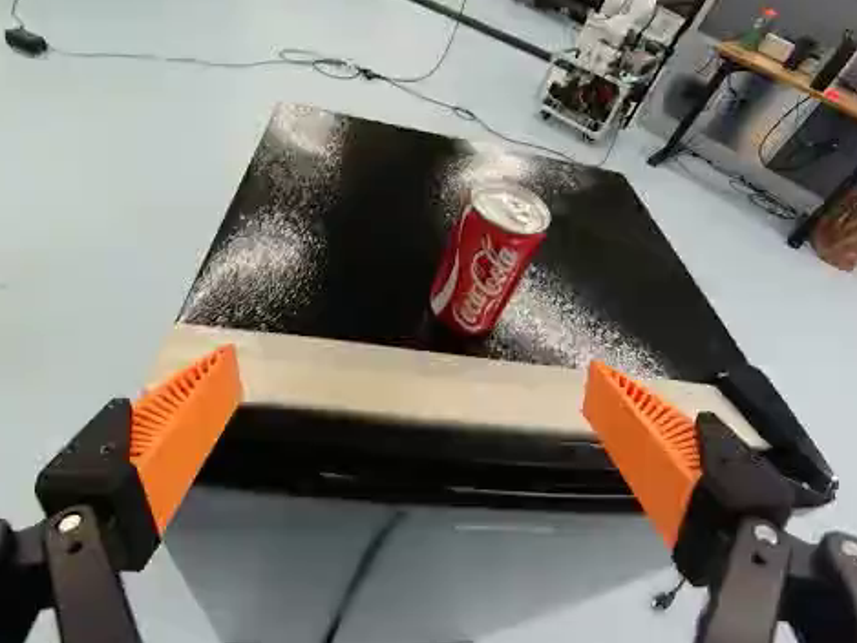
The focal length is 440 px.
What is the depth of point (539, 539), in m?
0.349
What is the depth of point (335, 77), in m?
2.521
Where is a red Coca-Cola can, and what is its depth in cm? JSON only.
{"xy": [499, 231], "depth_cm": 28.7}
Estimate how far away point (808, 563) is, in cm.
10.0
